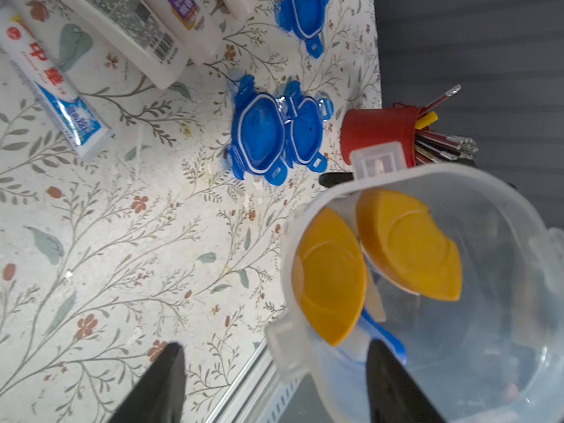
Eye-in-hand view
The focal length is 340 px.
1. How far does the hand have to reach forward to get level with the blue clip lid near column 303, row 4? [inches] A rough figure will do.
16 in
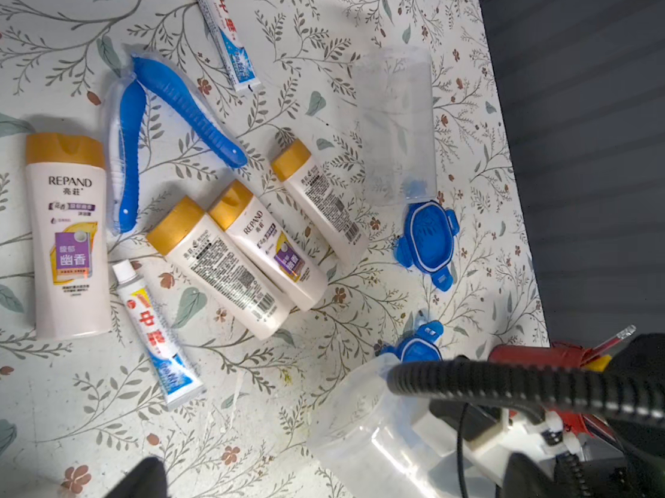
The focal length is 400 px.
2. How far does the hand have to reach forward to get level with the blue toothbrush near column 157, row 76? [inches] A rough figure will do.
10 in
